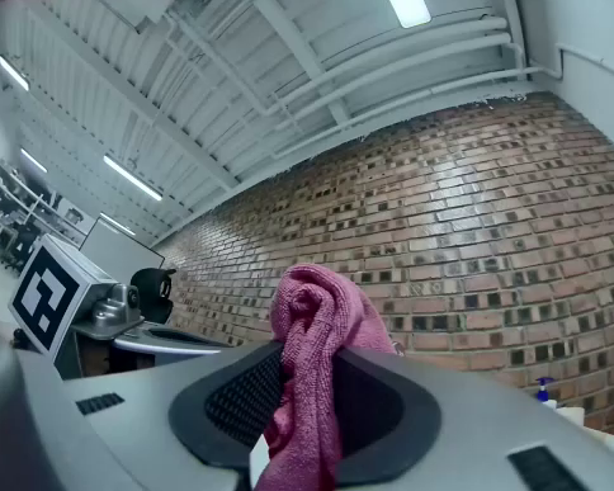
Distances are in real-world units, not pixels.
Give an estimate of the distance between pixel (288, 354) and pixel (481, 249). Roughly is fine. Tell me briefly.
Best guess: 77 centimeters.
What's the depth to pixel (481, 249)? Roughly is fine. Tell me briefly.
It's 54 centimeters away.
Pixel (307, 235) — depth? Roughly is fine. Tell me briefly.
109 centimeters or so.
I'd like the distance from the camera to pixel (227, 147). Roughly is fine. Tell me briefly.
I'd estimate 211 centimeters.
Does pixel (393, 118) lie beyond 170 centimeters of the camera?
Nope.
Compared with pixel (358, 168), is pixel (246, 169) farther from the camera?
Yep.
what is distance between pixel (227, 147) and pixel (393, 118)
Roughly is fine. Tell me briefly.
Just about 187 centimeters.
What's the length of the vector from pixel (358, 168) to pixel (246, 169)? Roughly is fine. Tell me briefly.
Close to 173 centimeters.
